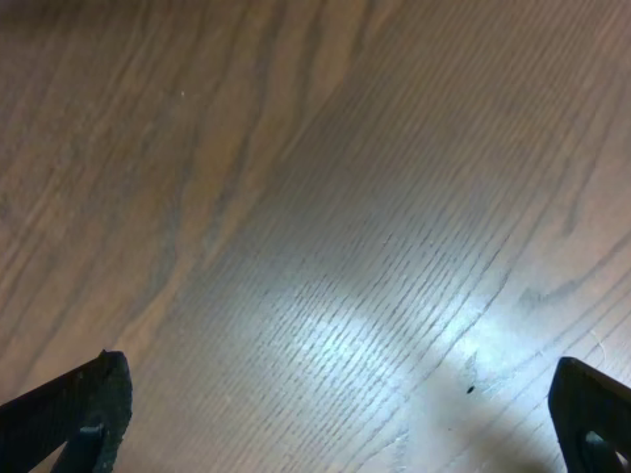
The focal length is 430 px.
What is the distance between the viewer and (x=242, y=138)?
0.755ft

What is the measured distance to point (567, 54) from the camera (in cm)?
23.9

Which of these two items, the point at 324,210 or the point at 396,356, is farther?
the point at 396,356

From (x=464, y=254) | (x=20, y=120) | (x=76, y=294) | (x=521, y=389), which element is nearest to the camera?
(x=20, y=120)

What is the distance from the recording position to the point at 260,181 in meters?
0.24

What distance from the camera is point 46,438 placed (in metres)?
0.07

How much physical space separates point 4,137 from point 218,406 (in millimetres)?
189

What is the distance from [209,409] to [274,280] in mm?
94

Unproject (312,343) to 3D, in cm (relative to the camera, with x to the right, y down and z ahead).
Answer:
(-0.2, 6.7, 26.7)

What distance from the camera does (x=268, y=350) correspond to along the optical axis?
0.868 ft

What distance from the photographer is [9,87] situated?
8.31 inches

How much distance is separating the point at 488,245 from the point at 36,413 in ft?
0.82

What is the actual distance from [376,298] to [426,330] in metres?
0.04

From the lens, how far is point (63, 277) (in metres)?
0.24

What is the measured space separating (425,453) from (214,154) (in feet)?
0.82

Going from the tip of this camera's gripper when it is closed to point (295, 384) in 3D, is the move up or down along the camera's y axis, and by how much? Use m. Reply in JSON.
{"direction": "down", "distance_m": 0.060}

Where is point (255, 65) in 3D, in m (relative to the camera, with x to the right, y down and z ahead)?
(-0.031, -0.089, 0.222)

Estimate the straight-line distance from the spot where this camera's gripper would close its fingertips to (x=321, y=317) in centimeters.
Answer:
16.9

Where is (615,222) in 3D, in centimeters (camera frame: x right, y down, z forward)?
(20.2, -0.9, 27.3)

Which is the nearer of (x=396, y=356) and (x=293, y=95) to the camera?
(x=293, y=95)

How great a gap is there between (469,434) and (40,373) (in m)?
0.28

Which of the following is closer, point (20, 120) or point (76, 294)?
point (20, 120)

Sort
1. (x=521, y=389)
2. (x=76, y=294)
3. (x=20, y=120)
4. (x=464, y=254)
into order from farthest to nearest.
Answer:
(x=521, y=389) > (x=464, y=254) > (x=76, y=294) > (x=20, y=120)

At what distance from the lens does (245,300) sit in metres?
0.25

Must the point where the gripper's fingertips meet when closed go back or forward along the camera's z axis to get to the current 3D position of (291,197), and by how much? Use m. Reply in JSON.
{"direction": "forward", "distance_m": 0.147}

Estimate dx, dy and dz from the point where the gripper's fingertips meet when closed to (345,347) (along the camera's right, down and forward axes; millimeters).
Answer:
(14, 36, 176)

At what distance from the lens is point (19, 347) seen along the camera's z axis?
245 millimetres
